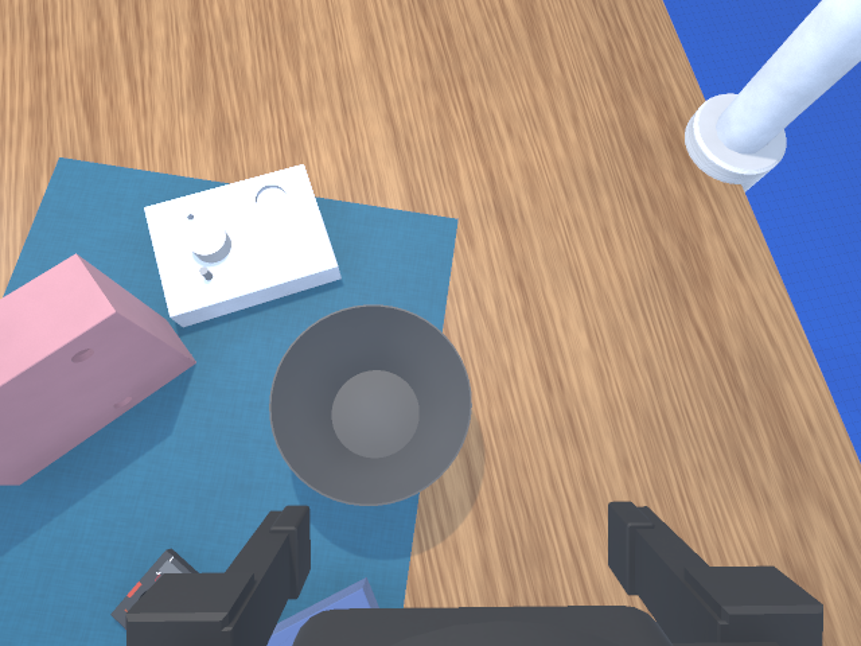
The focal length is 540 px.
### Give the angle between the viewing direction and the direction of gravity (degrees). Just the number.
17

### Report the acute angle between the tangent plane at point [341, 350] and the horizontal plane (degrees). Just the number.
63

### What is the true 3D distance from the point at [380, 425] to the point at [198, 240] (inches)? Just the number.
8

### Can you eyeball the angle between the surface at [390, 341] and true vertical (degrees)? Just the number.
27

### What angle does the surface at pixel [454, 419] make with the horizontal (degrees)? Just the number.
65

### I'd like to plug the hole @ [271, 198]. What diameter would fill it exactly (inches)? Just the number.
1

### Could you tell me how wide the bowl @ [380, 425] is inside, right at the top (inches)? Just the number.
5

